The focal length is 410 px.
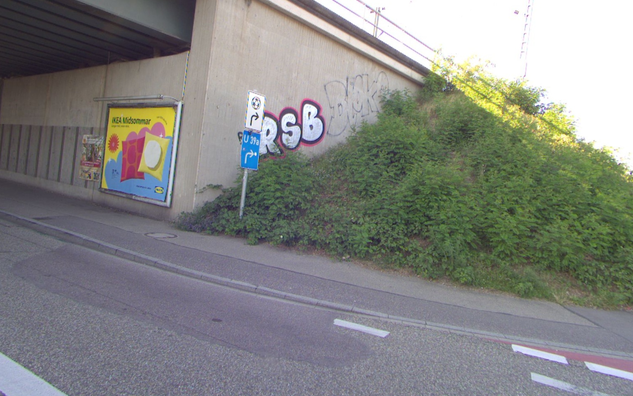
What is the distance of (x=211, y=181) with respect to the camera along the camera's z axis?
35.1 ft

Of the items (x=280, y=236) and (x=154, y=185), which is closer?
(x=280, y=236)

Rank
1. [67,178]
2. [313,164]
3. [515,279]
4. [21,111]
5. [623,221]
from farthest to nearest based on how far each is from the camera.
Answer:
[21,111]
[67,178]
[313,164]
[623,221]
[515,279]

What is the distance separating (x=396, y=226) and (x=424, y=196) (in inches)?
36.0

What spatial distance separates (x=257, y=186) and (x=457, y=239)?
5058mm

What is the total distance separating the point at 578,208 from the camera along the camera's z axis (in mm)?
9646

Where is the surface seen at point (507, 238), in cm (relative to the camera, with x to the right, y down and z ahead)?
(366, 75, 797)

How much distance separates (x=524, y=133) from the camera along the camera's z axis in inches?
475

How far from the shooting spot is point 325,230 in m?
9.38

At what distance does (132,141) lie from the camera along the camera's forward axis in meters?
12.1

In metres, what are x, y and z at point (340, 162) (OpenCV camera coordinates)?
(0.74, -1.06, 12.55)

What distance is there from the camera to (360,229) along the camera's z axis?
8.36m

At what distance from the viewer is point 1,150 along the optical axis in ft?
60.7

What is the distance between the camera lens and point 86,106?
1410 cm

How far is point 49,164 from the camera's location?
15484mm

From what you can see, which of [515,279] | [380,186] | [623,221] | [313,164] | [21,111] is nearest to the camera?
[515,279]

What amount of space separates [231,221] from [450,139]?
731 centimetres

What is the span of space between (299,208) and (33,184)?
495 inches

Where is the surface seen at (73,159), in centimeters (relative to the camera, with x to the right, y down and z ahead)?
(-869, -133, 1435)

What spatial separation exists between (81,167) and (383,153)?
1046 centimetres

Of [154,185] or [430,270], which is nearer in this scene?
[430,270]

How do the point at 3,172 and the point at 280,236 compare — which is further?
the point at 3,172

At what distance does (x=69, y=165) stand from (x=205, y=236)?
27.9 ft
